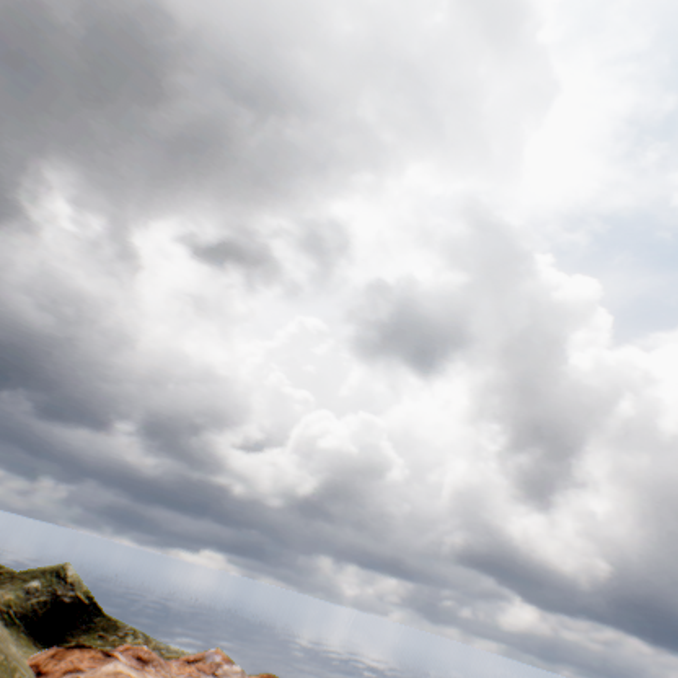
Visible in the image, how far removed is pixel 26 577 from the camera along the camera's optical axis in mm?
45549

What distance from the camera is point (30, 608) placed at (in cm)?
4232

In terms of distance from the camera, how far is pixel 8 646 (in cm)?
2878

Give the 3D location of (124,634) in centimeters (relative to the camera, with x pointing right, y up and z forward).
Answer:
(-1489, -2086, 4340)

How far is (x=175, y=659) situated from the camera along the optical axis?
128 feet

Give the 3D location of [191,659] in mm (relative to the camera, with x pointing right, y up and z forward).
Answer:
(-9200, -20819, 39486)

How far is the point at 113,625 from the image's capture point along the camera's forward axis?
145 feet

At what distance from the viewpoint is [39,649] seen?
3914 centimetres

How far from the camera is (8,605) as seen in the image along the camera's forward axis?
40.9 metres

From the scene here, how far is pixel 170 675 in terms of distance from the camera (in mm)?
33212

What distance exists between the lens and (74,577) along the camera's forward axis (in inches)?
1824

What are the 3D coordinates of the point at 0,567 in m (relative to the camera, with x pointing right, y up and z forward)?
(-26.05, -17.33, 47.83)
